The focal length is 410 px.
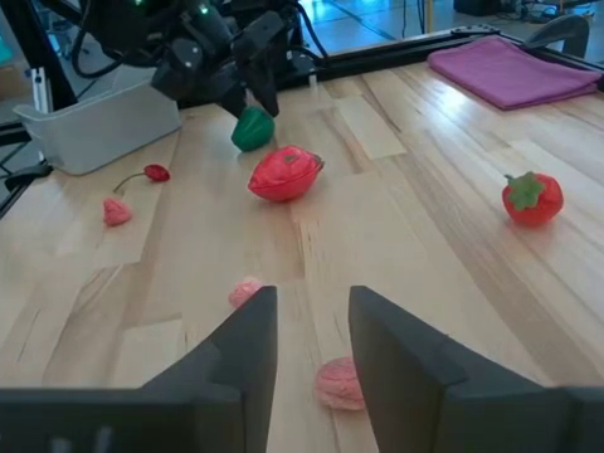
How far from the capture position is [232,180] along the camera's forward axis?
0.450 metres

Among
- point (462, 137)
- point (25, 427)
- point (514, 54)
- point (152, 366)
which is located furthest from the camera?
point (514, 54)

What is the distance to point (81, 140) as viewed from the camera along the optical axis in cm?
50.5

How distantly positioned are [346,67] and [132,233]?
473 millimetres

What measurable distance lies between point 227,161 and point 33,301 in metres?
0.255

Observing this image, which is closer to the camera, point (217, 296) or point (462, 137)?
point (217, 296)

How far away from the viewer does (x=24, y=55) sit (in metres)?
0.606

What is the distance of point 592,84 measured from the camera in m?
0.489

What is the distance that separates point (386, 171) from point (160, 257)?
0.235 metres

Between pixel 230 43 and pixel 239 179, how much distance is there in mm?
143

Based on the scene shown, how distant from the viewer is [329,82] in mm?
681

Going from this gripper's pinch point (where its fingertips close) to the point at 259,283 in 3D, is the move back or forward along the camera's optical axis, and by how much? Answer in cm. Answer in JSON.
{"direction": "forward", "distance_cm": 17.9}

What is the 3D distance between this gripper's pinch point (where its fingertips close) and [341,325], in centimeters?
16.4

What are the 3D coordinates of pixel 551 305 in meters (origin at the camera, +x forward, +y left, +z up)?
(0.256, -0.153, -0.048)

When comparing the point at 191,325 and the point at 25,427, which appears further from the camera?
the point at 191,325

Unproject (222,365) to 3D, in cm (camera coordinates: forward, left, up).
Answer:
(6.3, 1.3, -2.2)

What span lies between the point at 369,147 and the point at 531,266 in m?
0.230

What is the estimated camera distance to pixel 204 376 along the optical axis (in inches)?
2.33

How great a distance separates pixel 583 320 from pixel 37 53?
75.2 centimetres

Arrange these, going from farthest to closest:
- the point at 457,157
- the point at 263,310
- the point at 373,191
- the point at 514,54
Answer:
the point at 514,54 → the point at 457,157 → the point at 373,191 → the point at 263,310

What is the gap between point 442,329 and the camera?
0.830 feet

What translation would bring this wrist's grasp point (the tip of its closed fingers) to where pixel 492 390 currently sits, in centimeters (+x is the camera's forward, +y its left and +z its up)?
(-5.2, -2.2, -0.4)

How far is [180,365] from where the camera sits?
63 millimetres

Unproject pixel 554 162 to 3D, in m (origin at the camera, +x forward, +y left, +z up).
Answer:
(0.386, -0.232, 0.059)

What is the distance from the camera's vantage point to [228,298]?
0.299 m

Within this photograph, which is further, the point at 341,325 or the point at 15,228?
the point at 15,228

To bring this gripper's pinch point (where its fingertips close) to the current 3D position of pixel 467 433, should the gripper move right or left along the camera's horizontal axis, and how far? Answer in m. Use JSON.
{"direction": "right", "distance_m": 0.017}
